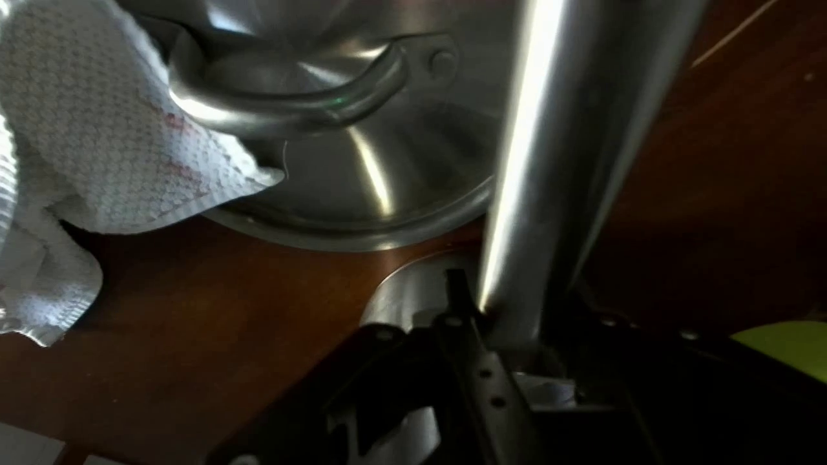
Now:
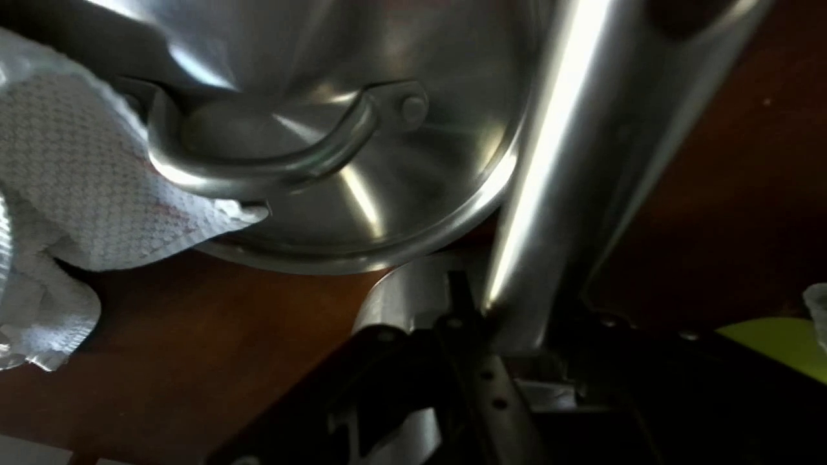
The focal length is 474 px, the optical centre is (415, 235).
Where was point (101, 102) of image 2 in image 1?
[122, 37]
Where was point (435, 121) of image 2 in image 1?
[463, 83]
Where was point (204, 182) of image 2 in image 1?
[225, 116]
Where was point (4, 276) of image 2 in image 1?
[6, 226]
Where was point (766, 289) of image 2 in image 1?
[795, 288]
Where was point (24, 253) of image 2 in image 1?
[28, 207]
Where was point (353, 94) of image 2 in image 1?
[382, 48]
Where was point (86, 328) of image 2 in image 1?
[86, 301]
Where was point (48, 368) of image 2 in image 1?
[42, 343]
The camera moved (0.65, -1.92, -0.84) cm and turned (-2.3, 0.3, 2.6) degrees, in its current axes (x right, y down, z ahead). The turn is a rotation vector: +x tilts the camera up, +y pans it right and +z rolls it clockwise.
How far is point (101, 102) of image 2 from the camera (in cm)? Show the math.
Match in image 1: (122, 37)
Lens distortion: small
With the camera's turn undone = (122, 37) rotated by (2.3, -0.3, -2.6) degrees = (104, 28)
Parallax in y = 28 − 102 = -74 px
Pixels from centre = 28 − 235 = -207 px
Depth = (focal length × move down − pixels from centre × move ahead) / parallax = (474 × (-1.92) − (-207) × (-0.84)) / (-74) = (-910.08 − 173.88) / (-74) = -1083.96 / (-74) = 14.6 cm
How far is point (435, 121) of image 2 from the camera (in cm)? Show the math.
Match in image 1: (463, 83)
Lens distortion: small
With the camera's turn undone = (463, 83) rotated by (2.3, -0.3, -2.6) degrees = (454, 60)
Parallax in y = 60 − 121 = -61 px
Pixels from centre = 60 − 235 = -175 px
Depth = (focal length × move down − pixels from centre × move ahead) / parallax = (474 × (-1.92) − (-175) × (-0.84)) / (-61) = (-910.08 − 147) / (-61) = -1057.08 / (-61) = 17.3 cm
